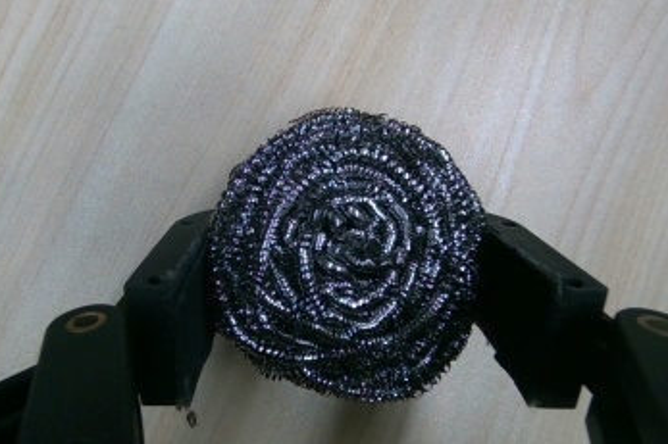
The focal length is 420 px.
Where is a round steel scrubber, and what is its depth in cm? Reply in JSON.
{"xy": [349, 218], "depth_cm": 7.7}
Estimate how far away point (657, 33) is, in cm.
12.7
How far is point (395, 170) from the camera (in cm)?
7.9
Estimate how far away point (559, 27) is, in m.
0.125
